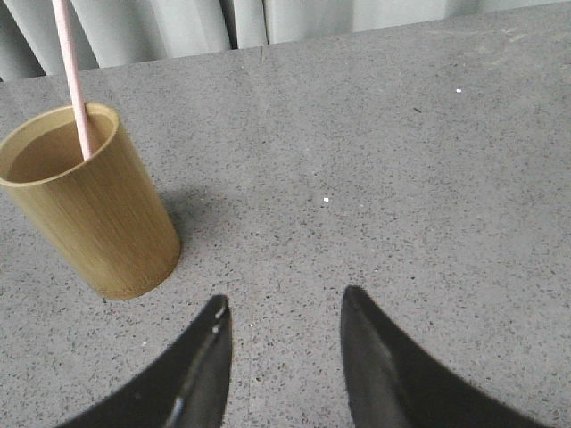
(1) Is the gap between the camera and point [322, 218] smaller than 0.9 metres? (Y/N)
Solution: Y
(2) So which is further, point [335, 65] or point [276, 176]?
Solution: Point [335, 65]
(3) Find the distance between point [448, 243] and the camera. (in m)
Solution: 0.338 metres
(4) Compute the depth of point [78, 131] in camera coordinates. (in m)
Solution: 0.314 metres
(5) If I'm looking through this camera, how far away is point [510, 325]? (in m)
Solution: 0.288 metres
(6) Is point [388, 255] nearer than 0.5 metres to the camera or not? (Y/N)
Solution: Y
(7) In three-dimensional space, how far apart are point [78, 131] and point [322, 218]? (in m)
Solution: 0.199 metres
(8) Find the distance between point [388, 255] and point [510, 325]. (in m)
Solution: 0.093 metres
